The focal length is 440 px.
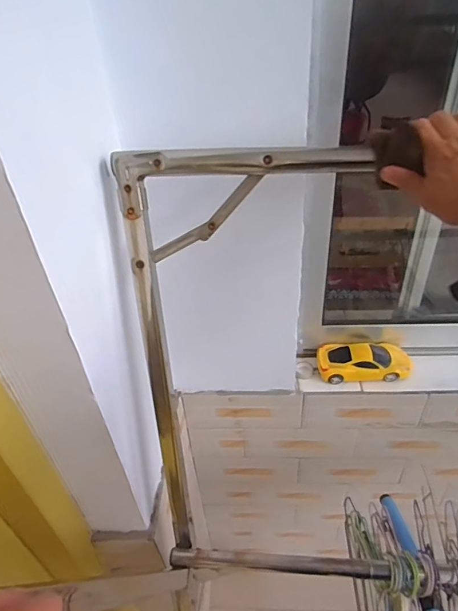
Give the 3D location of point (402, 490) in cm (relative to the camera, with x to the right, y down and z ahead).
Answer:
(45.0, 48.1, 109.9)

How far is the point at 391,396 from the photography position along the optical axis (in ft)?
2.998

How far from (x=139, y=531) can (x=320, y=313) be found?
0.543 meters

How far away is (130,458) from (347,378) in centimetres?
50.0

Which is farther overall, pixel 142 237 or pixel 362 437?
pixel 362 437

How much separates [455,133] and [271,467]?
85.3 cm

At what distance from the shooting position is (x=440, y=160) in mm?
443

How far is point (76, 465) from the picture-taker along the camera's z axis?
0.638 m

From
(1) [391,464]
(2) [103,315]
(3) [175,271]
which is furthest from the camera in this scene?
(1) [391,464]

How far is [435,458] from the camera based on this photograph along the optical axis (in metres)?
1.029

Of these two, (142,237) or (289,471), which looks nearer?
(142,237)

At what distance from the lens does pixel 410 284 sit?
0.927m

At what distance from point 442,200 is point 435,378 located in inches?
24.52

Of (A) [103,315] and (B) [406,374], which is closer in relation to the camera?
(A) [103,315]

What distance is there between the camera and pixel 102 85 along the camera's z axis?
0.577 meters

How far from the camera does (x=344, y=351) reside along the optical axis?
0.941 m

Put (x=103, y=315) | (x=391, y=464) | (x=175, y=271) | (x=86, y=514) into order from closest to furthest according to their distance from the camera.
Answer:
(x=103, y=315) → (x=86, y=514) → (x=175, y=271) → (x=391, y=464)

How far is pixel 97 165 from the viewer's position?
544mm

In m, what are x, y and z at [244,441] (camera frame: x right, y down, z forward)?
(0.037, 0.321, 1.019)

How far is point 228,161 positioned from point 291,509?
1.037 m

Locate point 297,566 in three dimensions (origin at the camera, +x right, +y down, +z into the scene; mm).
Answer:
(100, 382, 616)

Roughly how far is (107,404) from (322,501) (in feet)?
2.791

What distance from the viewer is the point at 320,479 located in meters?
1.091
